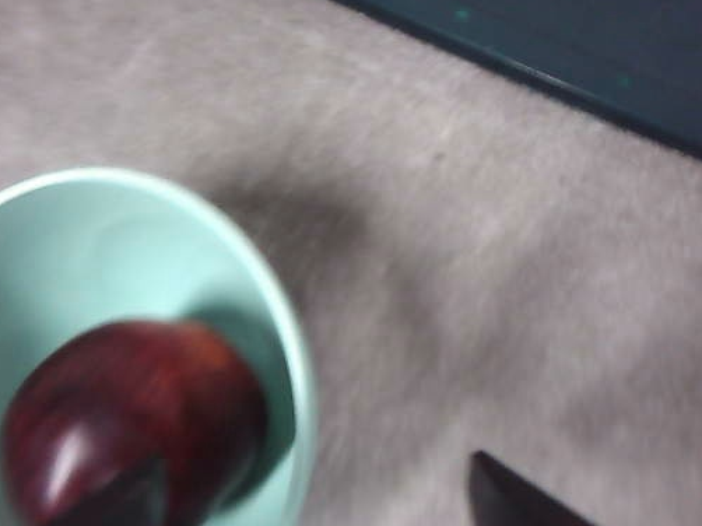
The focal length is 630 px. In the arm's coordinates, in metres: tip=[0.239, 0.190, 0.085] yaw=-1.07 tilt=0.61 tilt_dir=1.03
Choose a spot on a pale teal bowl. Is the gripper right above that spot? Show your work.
Pale teal bowl: pixel (72, 251)
Going straight down, the gripper lands at: (387, 456)
Offset right in the image ≈ -0.090 m
Offset up in the image ≈ 0.059 m
Image right, in the arm's axes = (cos(yaw), sin(yaw)) = (cos(-1.07), sin(-1.07)) = (0.480, -0.877)
Image up, in the arm's axes = (-sin(yaw), cos(yaw)) = (0.877, 0.480)
Move = offset right × image right + offset up × image up = -0.090 × (0.480, -0.877) + 0.059 × (0.877, 0.480) = (0.009, 0.107) m
Target = tip + move = (0.239, 0.190) + (0.009, 0.107) = (0.248, 0.297) m
Distance to move = √(0.009² + 0.107²) = 0.107 m
Lined up (within 0.02 m)? 0.107 ≥ 0.02, so no
